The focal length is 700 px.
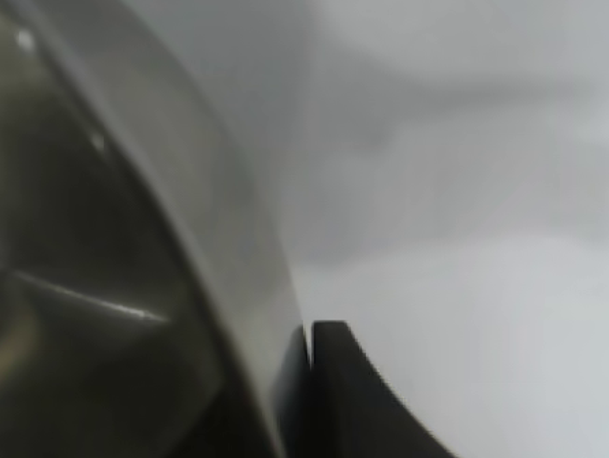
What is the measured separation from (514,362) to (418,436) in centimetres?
11.0

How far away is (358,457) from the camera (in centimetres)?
7.9

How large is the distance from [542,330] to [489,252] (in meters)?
0.024

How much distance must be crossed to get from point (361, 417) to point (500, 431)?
0.115 meters

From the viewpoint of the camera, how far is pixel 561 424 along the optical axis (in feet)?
0.612

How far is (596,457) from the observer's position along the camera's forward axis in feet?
0.613

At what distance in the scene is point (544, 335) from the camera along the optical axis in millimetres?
183

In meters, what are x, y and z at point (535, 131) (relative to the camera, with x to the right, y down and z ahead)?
(0.056, -0.024, 0.172)

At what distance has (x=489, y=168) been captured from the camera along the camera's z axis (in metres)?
0.177

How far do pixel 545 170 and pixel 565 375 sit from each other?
0.174ft

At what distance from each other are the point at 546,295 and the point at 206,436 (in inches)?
4.76

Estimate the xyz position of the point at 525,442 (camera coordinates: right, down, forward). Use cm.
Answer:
(5.8, 5.6, 18.9)

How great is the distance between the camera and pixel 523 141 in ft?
0.570

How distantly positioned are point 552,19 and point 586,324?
7.6 centimetres

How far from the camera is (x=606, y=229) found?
174mm

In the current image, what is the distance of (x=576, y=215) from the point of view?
0.175m

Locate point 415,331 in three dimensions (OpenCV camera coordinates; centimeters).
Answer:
(3.0, 2.7, 19.1)

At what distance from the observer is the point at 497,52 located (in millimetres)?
170
